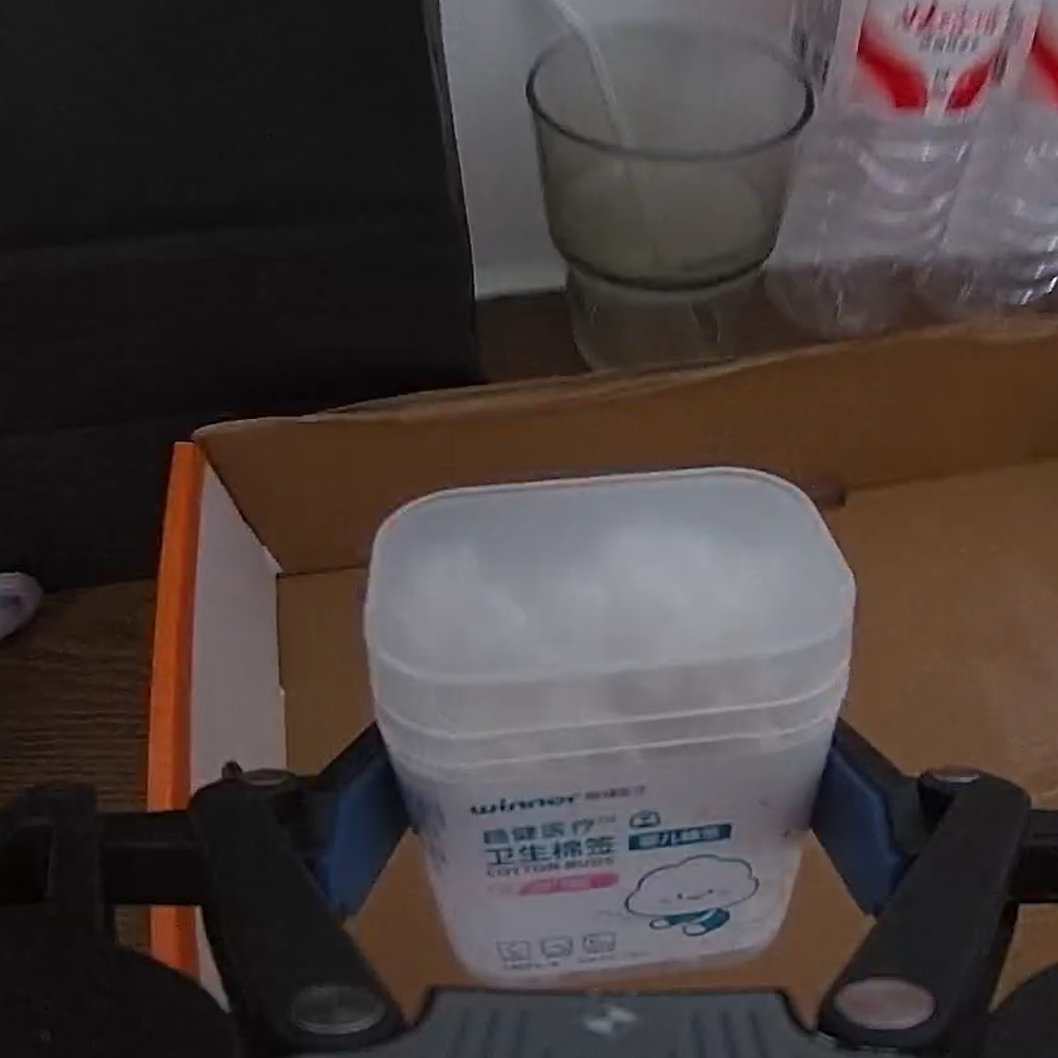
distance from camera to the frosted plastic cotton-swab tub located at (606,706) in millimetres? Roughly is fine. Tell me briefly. Depth: 108 mm.
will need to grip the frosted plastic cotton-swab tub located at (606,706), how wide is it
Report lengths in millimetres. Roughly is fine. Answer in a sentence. I'd put it at 57 mm.
